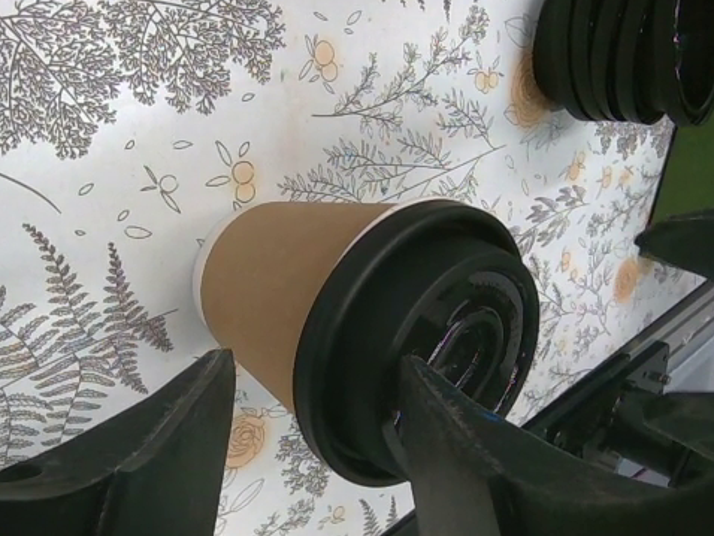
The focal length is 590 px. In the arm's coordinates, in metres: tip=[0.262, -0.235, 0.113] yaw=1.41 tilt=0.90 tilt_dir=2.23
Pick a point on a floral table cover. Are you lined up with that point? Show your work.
Floral table cover: at (120, 88)
Where the gripper would land if lowered straight down: (314, 367)
Gap right in the image ≈ -0.007 m
Gap up in the image ≈ 0.072 m
Image right, in the arm's axes = (cos(yaw), sin(yaw)) = (cos(1.41), sin(1.41)) = (0.160, 0.987)
Image up, in the arm's axes = (-sin(yaw), cos(yaw)) = (-0.987, 0.160)
Move = gap right × image right + gap up × image up = -0.007 × (0.160, 0.987) + 0.072 × (-0.987, 0.160) = (-0.072, 0.005) m
New position = tip + move = (0.262, -0.235) + (-0.072, 0.005) = (0.190, -0.230) m
Length of the move = √((-0.072)² + 0.005²) = 0.072 m
Lined up (within 0.02 m)? 0.072 ≥ 0.02, so no
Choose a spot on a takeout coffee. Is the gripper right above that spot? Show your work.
Takeout coffee: at (320, 291)
Where the gripper would land if lowered straight down: (314, 367)
Gap right in the image ≈ 0.005 m
Gap up in the image ≈ 0.018 m
Image right, in the arm's axes = (cos(yaw), sin(yaw)) = (cos(1.41), sin(1.41)) = (0.160, 0.987)
Image up, in the arm's axes = (-sin(yaw), cos(yaw)) = (-0.987, 0.160)
Move = gap right × image right + gap up × image up = 0.005 × (0.160, 0.987) + 0.018 × (-0.987, 0.160) = (-0.017, 0.008) m
New position = tip + move = (0.262, -0.235) + (-0.017, 0.008) = (0.245, -0.227) m
Length of the move = √((-0.017)² + 0.008²) = 0.019 m
Lined up (within 0.02 m)? 0.019 < 0.02, so yes
